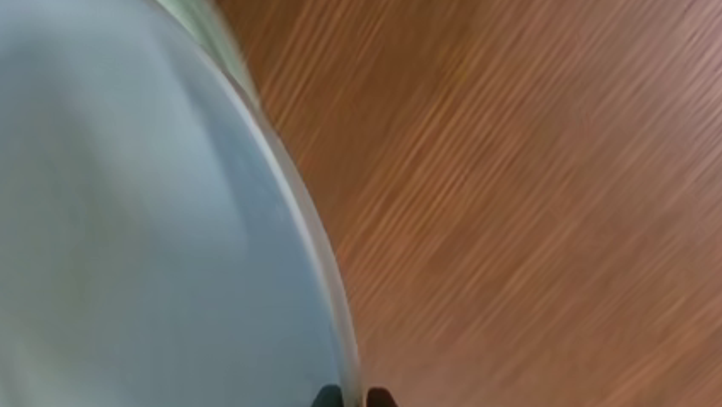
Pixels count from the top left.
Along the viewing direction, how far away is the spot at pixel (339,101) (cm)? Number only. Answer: 17.4
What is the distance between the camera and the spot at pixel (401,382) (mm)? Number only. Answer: 211
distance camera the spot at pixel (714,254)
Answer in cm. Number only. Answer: 17.4
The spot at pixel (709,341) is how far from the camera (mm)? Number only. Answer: 185
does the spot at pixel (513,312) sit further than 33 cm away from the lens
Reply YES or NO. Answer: NO
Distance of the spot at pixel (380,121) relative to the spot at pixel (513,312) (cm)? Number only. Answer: 8.1
